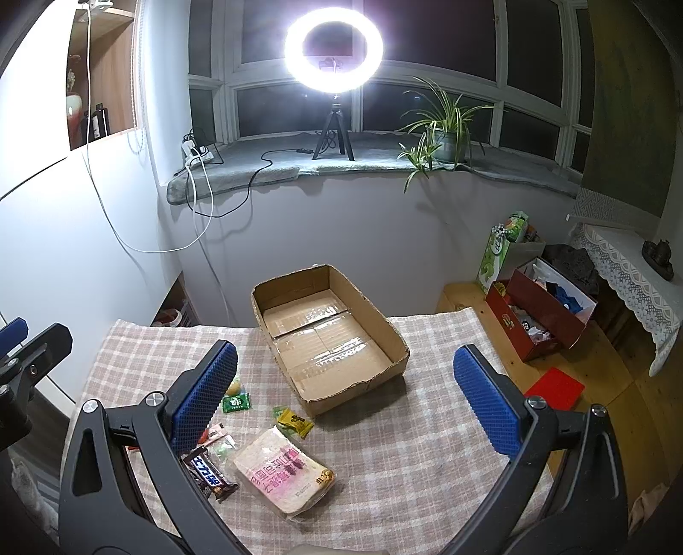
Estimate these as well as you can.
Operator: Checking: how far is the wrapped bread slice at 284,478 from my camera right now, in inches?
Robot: 8.6 in
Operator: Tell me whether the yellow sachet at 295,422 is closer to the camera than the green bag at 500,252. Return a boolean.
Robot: true
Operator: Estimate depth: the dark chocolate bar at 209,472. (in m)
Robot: 0.223 m
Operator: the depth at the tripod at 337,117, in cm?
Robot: 66.6 cm
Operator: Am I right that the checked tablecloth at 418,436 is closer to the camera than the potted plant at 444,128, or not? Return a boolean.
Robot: true
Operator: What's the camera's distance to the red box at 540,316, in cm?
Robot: 64.3 cm
